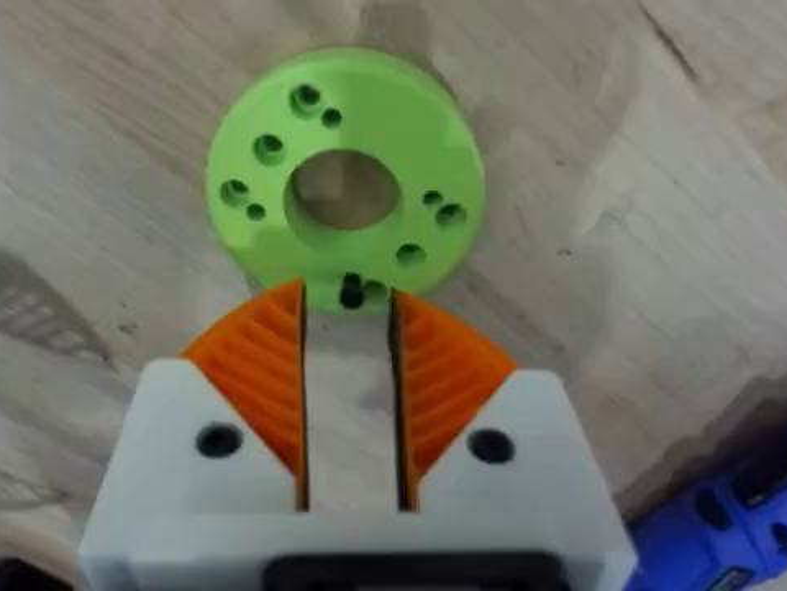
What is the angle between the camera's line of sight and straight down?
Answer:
Roughly 34 degrees.
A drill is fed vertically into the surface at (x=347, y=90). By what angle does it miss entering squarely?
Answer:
Roughly 1 degree.
